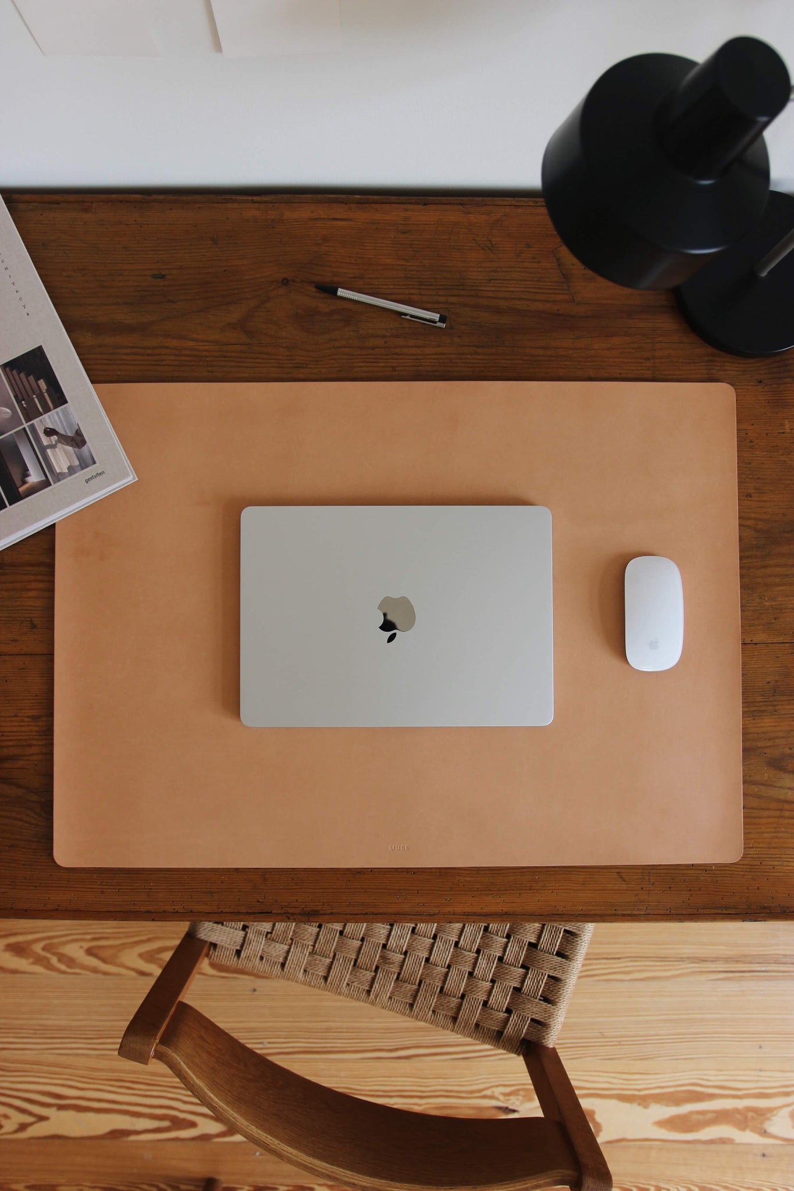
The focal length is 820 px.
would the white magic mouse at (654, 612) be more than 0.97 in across Yes.
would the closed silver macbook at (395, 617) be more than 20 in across No.
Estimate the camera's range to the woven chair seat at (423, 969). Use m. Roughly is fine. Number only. 1.02
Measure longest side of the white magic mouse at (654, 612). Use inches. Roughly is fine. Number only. 4
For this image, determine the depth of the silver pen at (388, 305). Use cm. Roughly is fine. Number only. 80
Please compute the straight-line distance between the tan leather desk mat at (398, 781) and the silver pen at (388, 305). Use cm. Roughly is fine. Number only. 47
